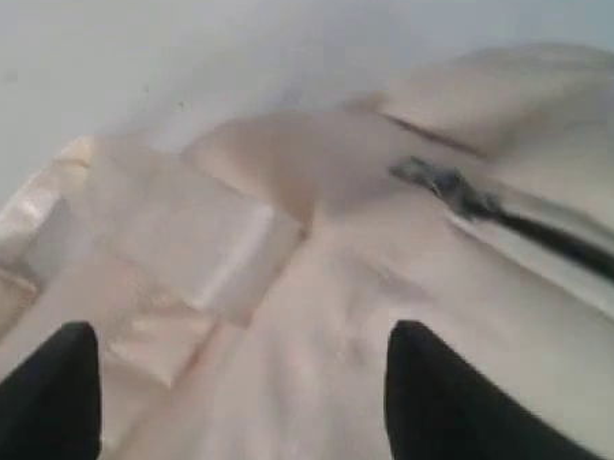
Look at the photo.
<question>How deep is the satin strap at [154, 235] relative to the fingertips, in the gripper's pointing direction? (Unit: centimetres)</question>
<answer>Close to 14.4 cm.</answer>
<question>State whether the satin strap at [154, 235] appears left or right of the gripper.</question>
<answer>Left, judging by the image.</answer>
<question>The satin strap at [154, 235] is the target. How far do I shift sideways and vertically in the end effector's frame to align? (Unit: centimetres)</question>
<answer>It's 3.3 cm left and 3.9 cm down in the gripper's frame.</answer>
